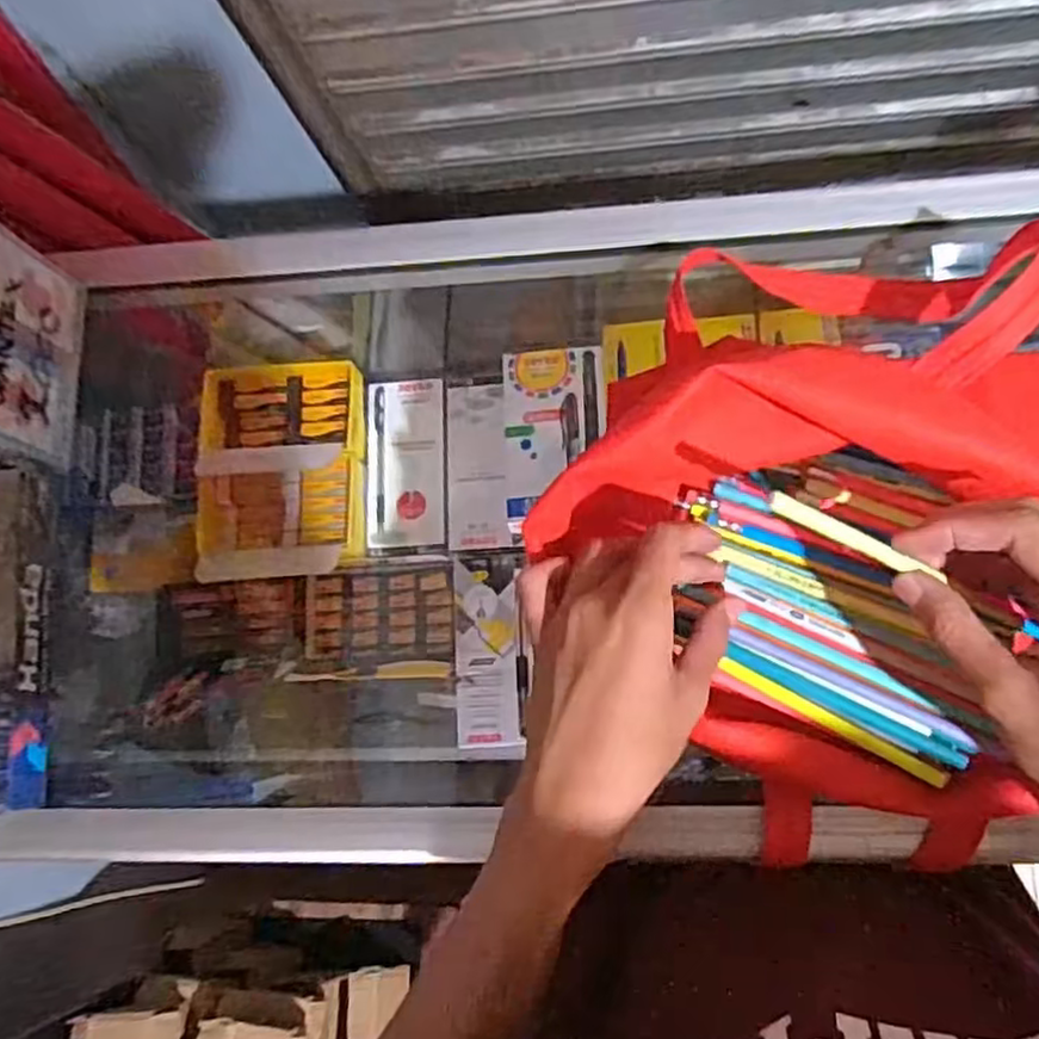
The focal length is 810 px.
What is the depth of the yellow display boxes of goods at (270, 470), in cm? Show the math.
Edge pixels: (279, 363), (279, 578)
Actual size ≈ 17.7 cm
Size in the image = 578 − 363 = 215 px
Distance from the camera = focal length × actual size ÷ size in the image = 810 × 17.7 ÷ 215 = 66.7 cm
